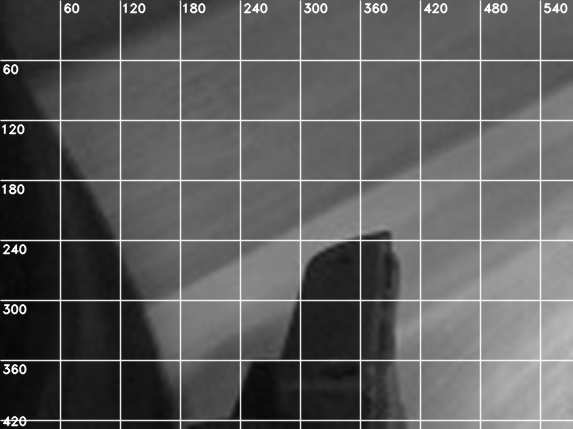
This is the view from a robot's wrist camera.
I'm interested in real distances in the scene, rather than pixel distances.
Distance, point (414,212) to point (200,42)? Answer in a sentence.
My estimate is 5.8 cm.
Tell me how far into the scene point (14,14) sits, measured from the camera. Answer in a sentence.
I'd estimate 19.0 cm.
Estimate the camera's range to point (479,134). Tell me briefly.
Around 16.7 cm.
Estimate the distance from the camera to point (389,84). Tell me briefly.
17.5 cm, roughly.
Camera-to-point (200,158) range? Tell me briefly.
16.7 cm, roughly.
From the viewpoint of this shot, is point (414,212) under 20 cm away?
Yes.
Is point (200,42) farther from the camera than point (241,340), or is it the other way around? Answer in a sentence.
That's point (200,42).
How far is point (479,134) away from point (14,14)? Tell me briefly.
Best guess: 9.6 cm.
